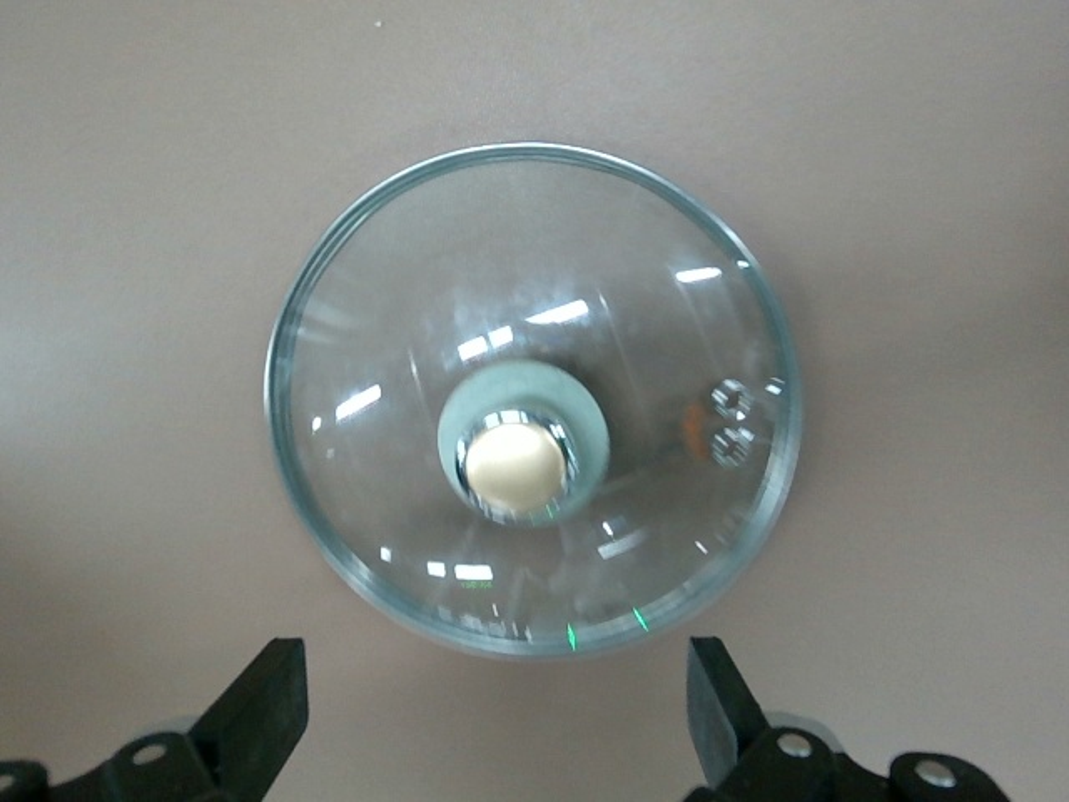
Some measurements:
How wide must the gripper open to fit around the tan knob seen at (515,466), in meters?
roughly 0.038 m
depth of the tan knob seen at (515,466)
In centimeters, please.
Close to 24.3 cm.
